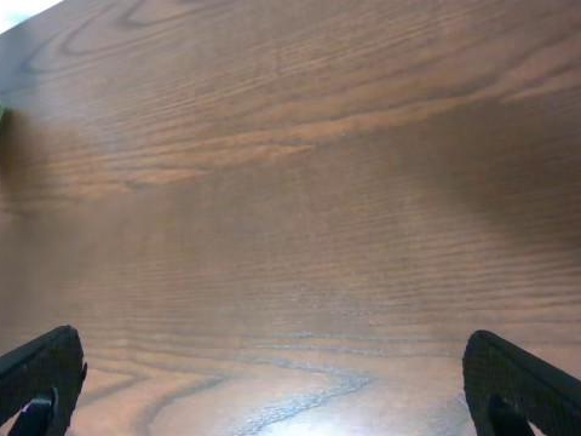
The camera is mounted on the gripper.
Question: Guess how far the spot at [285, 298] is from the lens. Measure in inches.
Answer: Somewhere near 11.9 inches.

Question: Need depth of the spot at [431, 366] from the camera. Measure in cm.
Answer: Somewhere near 25.2 centimetres.

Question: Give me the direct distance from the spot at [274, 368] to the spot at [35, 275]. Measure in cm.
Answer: Close to 30.3 centimetres.

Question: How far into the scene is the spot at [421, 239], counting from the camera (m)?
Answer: Roughly 0.276 metres from the viewpoint.

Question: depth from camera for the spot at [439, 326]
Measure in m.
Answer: It's roughly 0.257 metres from the lens.

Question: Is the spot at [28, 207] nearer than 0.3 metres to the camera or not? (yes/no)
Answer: no

